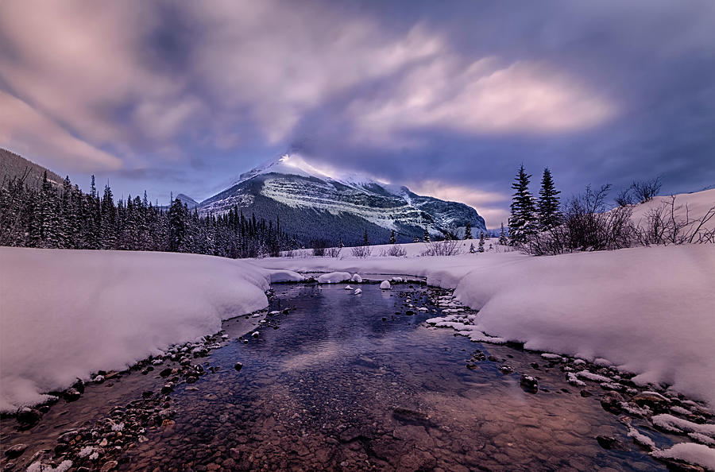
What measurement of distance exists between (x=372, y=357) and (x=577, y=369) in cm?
488

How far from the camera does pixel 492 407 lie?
5094 mm

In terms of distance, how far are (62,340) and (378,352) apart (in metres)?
7.14

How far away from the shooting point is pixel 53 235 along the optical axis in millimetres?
40469

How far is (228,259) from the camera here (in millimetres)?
20453

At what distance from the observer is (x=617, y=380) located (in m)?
5.57

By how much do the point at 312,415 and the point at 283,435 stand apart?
660 mm

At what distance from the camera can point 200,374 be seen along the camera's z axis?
657cm

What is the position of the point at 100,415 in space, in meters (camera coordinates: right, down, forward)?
(-4.38, 3.05, 4.69)

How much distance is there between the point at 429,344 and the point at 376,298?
924 centimetres

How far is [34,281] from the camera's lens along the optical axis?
19.4ft

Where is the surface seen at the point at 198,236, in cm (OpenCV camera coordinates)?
(-3796, 9, 6556)

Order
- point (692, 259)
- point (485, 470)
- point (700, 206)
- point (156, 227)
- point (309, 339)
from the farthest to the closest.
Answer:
point (156, 227)
point (700, 206)
point (309, 339)
point (692, 259)
point (485, 470)

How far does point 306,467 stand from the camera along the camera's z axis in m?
3.71

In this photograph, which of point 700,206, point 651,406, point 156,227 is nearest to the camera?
point 651,406

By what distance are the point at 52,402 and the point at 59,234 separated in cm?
5410

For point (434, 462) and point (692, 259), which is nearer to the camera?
point (434, 462)

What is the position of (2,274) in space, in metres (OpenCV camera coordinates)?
(-7.24, 0.79, 5.62)

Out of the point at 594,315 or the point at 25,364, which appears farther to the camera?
the point at 594,315

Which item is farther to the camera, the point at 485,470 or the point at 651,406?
the point at 651,406

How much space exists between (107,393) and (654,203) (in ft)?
101

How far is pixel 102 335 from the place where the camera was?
6242mm

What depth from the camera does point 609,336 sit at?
6199mm
